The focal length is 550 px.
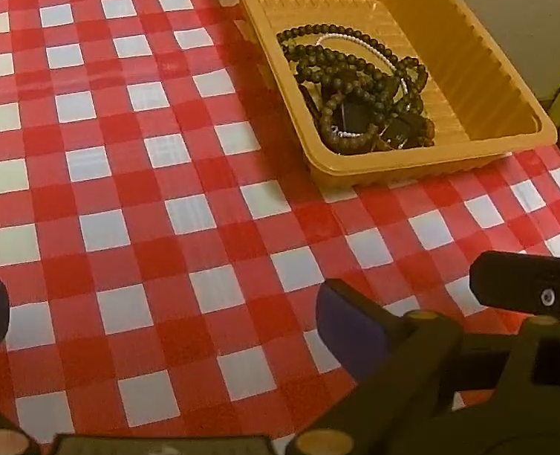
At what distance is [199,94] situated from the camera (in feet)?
1.34

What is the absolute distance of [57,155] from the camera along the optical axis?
34.6cm

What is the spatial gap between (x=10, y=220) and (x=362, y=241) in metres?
0.23

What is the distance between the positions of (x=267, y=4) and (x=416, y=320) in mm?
435

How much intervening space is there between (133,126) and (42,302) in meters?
0.15

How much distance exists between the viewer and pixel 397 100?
45.3cm

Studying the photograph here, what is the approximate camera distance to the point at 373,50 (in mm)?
476

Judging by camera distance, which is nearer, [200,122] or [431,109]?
[200,122]

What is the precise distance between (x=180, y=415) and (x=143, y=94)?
237 millimetres

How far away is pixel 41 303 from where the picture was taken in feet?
0.95

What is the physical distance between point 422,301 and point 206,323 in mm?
140

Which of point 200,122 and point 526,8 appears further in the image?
point 526,8

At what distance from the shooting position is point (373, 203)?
387 millimetres

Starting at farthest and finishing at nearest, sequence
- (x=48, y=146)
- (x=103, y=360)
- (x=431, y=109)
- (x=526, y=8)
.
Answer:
(x=526, y=8) > (x=431, y=109) > (x=48, y=146) > (x=103, y=360)

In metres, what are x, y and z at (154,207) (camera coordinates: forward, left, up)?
(0.343, 0.079, 0.012)

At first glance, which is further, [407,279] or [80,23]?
[80,23]

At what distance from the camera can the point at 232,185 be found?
0.37m

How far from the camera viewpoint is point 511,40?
1.37 m

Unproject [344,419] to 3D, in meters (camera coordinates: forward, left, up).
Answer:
(0.073, -0.010, -0.026)

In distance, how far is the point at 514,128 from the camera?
1.339 ft

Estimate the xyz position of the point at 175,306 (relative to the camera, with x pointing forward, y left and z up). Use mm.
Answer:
(311, 58, -46)

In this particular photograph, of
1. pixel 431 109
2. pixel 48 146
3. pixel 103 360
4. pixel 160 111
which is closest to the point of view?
pixel 103 360

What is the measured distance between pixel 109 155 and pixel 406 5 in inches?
12.76
